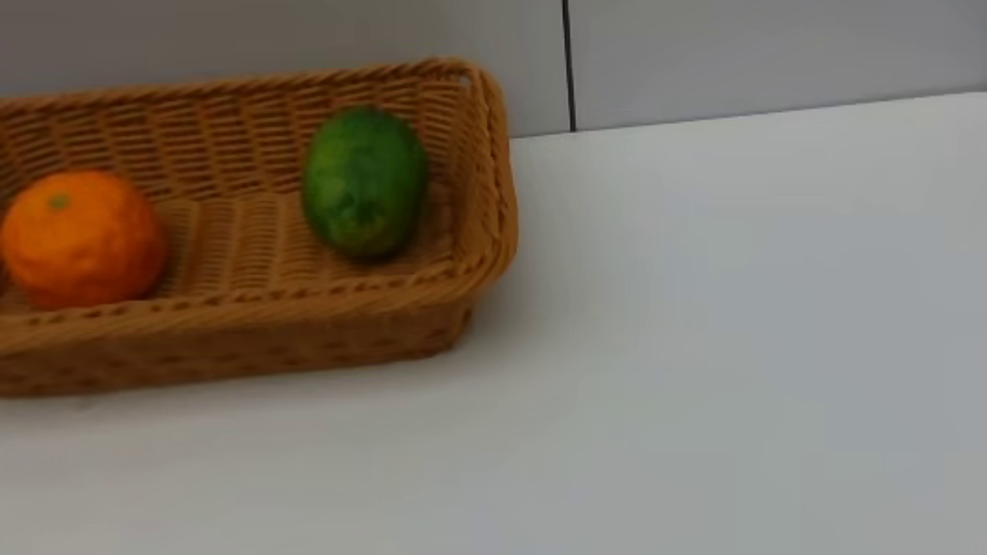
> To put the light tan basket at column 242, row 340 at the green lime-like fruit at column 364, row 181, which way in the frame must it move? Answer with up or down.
up
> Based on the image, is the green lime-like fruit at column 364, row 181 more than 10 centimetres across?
No.
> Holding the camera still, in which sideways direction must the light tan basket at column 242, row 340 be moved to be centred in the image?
right
